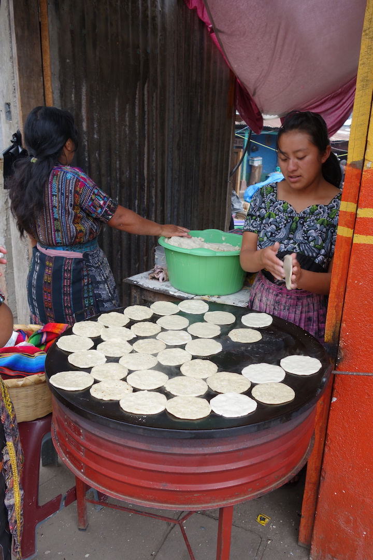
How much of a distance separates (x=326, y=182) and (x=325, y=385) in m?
1.15

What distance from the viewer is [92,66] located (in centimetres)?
325

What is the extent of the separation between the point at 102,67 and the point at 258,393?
123 inches

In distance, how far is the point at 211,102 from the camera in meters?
4.88

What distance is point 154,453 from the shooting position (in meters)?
1.17

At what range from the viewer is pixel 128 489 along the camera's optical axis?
1.23 metres

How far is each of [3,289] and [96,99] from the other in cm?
195

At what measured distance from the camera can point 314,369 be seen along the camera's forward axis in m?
1.49

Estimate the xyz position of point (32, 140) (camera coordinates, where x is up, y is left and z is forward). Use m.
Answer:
(0.81, 0.89, 2.26)

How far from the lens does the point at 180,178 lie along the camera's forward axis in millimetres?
4625

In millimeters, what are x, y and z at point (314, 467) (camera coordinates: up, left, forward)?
(-899, -616, 1884)

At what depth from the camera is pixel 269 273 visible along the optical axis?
2205 millimetres

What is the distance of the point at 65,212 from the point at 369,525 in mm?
2224

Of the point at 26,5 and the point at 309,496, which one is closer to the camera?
the point at 309,496

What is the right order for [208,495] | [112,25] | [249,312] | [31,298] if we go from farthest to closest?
[112,25] → [31,298] → [249,312] → [208,495]

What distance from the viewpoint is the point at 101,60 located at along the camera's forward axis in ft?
10.9

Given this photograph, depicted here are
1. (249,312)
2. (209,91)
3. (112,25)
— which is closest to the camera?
(249,312)

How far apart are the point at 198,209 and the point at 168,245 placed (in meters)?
2.80

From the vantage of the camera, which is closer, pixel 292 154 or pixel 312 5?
pixel 292 154

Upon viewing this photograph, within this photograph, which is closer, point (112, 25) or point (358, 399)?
point (358, 399)

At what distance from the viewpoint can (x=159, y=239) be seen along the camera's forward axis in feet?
8.37

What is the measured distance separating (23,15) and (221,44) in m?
1.67

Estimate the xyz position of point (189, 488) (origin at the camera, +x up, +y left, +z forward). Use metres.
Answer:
(-0.63, -0.01, 1.19)
